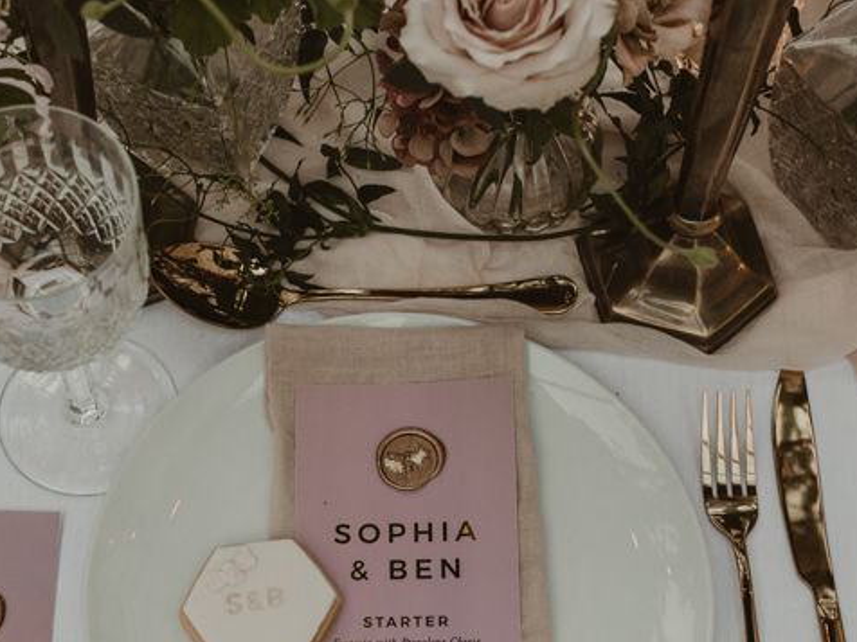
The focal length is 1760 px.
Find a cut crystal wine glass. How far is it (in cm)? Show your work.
Position in the image: (44, 283)
Edge pixels: (0, 110), (98, 491)
Size in the image = √((98 - 0)² + (491 - 110)²) = 393 px
True size ≈ 16.9 cm
Distance from the camera = focal length × true size / size in the image = 1760 × 16.9 / 393 = 75.7 cm
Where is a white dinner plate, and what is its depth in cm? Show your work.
Position in the image: (591, 601)
Edge pixels: (89, 606), (710, 601)
Size in the image = √((710 - 89)² + (606 - 601)²) = 621 px
True size ≈ 26.5 cm
Distance from the camera = focal length × true size / size in the image = 1760 × 26.5 / 621 = 75.1 cm
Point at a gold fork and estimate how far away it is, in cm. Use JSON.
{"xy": [735, 527], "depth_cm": 78.0}
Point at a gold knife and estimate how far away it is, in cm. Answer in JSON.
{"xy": [827, 606], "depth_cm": 76.7}
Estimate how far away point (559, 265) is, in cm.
82.9
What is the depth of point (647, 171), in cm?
80.3
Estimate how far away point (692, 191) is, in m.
0.781
